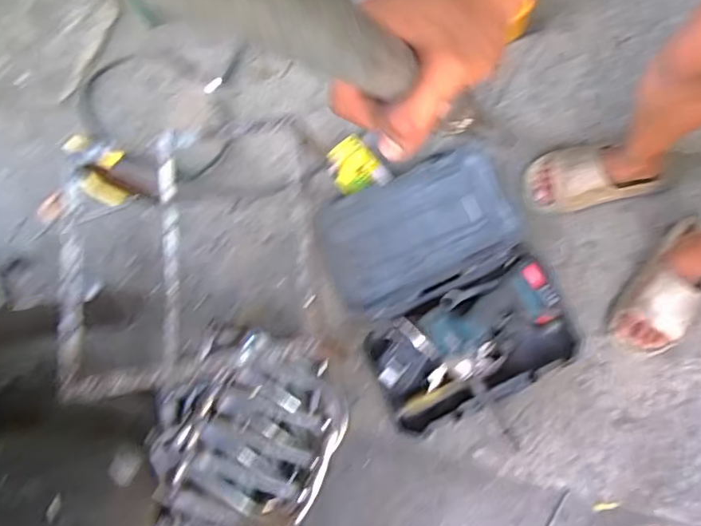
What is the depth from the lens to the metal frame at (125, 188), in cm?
84.6
